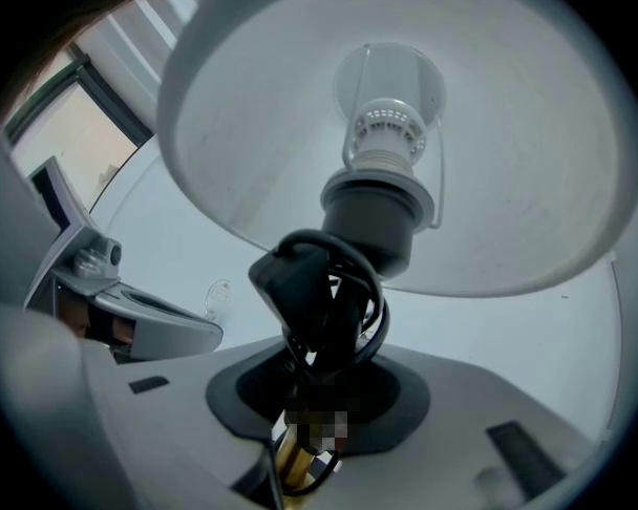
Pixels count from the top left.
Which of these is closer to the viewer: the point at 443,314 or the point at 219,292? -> the point at 443,314
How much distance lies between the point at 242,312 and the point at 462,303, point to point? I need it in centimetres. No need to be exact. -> 134 centimetres
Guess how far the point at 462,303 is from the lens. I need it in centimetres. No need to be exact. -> 60 centimetres
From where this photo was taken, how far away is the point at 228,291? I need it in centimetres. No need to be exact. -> 108 centimetres
